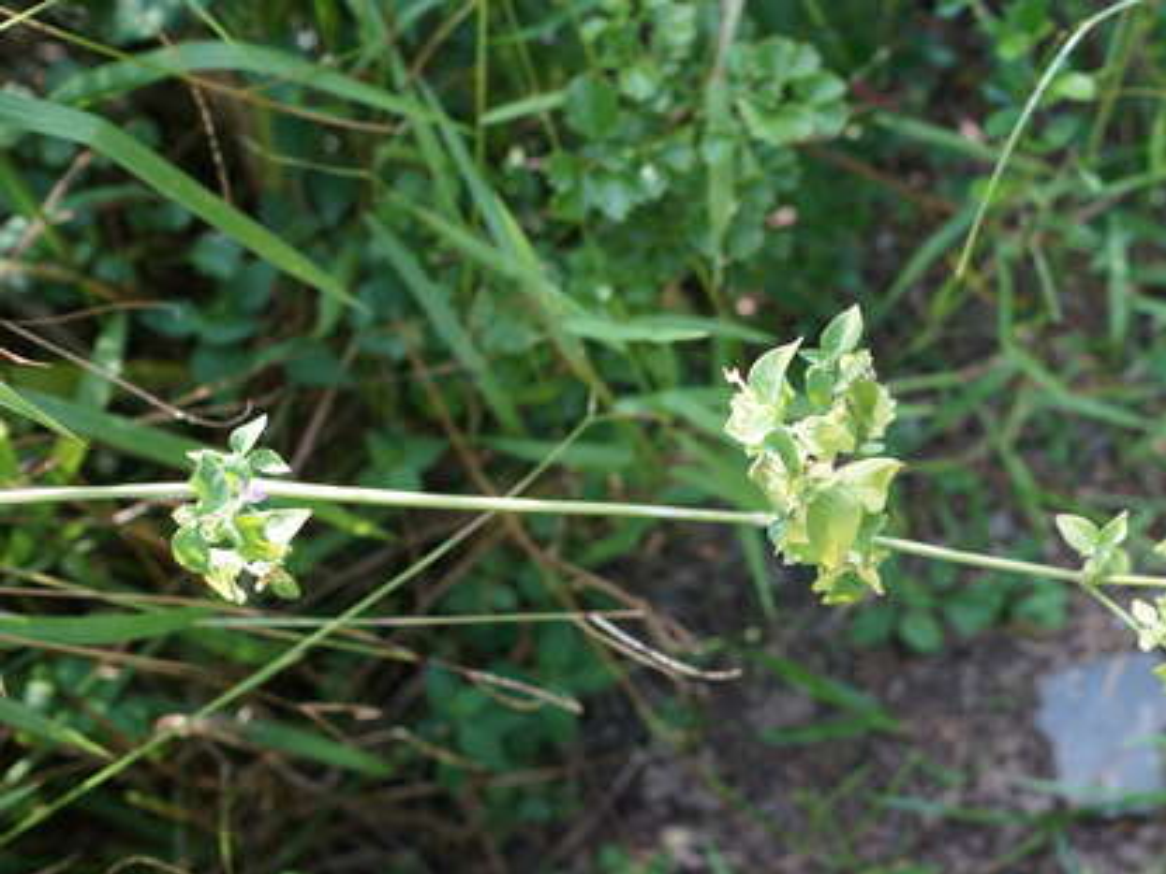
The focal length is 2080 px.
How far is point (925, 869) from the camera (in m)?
1.10
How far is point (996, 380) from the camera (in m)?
1.14
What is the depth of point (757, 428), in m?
0.66
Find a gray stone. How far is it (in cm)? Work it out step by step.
Pixel: (1105, 726)
Endpoints: (1105, 659), (1105, 805)
Span in pixels = 805 − 659 = 146 px
Real span ≈ 8.0 cm
Depth = focal length × real span / span in pixels = 2080 × 8.0 / 146 = 114.0 cm
